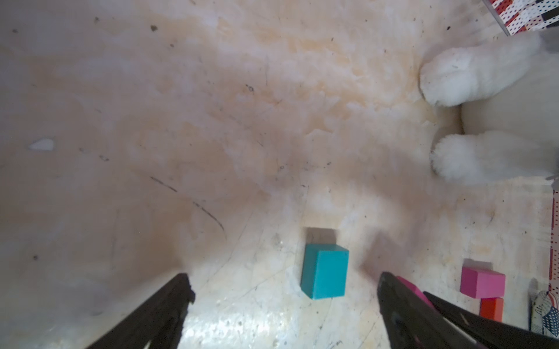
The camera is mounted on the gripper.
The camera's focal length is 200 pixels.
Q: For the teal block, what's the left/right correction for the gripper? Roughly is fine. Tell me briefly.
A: Something like 3 cm to the right.
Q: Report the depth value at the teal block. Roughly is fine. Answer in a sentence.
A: It's roughly 13 cm from the lens.
